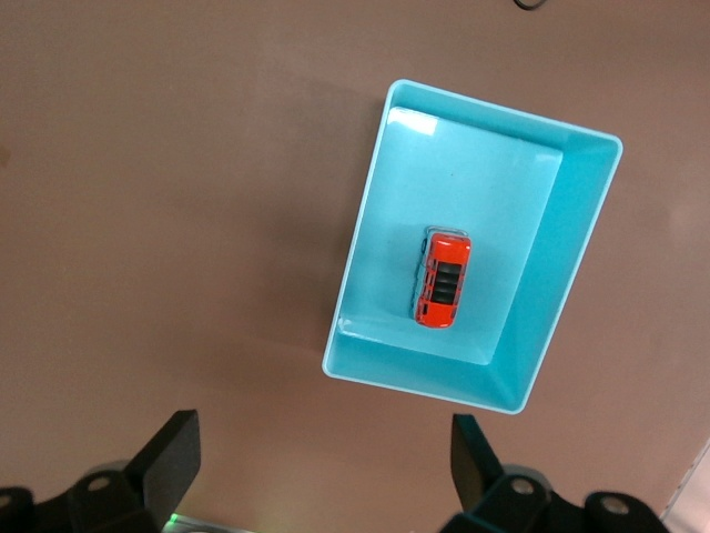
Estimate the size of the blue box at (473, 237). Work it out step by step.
True size ≈ 32.0 cm
Edges: (431, 396), (508, 108)
Size in the image = √((508 − 431)² + (396 − 108)²) = 298 px
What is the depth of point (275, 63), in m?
0.492
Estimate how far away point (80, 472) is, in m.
0.623
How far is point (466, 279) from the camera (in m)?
0.560
